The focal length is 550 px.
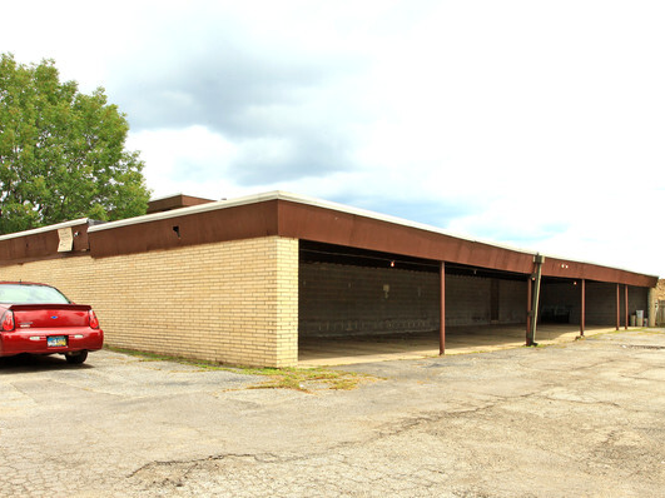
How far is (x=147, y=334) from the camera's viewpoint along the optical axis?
1252 centimetres

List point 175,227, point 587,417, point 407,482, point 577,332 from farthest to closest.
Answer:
1. point 577,332
2. point 175,227
3. point 587,417
4. point 407,482

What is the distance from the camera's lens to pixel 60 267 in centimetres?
1567

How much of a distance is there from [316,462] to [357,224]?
7241 millimetres

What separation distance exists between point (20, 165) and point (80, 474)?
84.9ft

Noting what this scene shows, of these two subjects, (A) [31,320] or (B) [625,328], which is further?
(B) [625,328]

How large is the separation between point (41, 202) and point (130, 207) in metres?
4.42

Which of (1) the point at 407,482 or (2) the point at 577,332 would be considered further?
(2) the point at 577,332

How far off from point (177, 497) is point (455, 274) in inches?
912

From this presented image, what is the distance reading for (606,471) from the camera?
460 centimetres

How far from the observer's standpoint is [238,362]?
10.3 m

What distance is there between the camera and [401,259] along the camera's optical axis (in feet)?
61.3

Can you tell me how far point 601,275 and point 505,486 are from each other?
73.7 feet

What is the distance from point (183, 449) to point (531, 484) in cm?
286

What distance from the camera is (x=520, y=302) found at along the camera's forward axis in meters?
32.6

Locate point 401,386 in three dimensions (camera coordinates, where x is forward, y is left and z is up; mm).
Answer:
(8519, -1057, -2109)

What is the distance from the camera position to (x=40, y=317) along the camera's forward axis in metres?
9.05

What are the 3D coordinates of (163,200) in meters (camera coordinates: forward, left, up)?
(32.09, 9.87, 2.81)

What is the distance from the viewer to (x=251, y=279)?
10.1m

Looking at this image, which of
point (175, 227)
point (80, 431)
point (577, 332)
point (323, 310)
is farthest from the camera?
point (577, 332)

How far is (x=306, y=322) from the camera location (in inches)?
733

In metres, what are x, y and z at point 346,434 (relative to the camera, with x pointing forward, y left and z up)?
(5.46, -0.13, -1.84)

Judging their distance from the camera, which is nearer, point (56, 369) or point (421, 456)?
point (421, 456)
